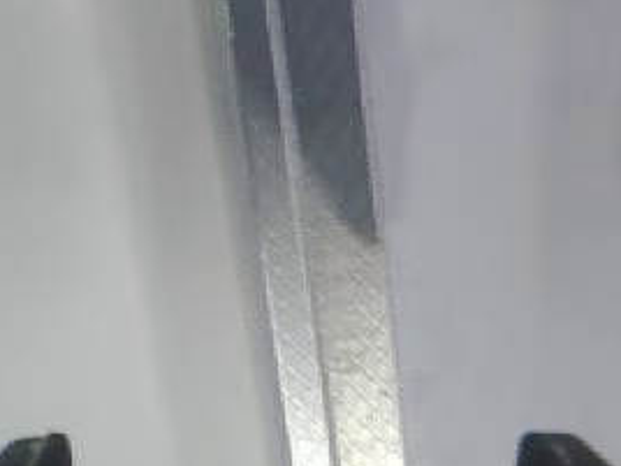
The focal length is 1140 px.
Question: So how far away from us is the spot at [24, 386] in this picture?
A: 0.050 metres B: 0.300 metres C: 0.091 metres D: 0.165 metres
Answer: D

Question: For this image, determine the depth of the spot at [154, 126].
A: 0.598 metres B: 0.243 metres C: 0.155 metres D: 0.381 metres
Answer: C

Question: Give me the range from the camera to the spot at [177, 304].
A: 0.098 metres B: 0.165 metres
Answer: B

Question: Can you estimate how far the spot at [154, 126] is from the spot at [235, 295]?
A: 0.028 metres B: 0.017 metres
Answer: A

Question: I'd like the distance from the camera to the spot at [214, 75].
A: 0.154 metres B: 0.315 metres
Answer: A

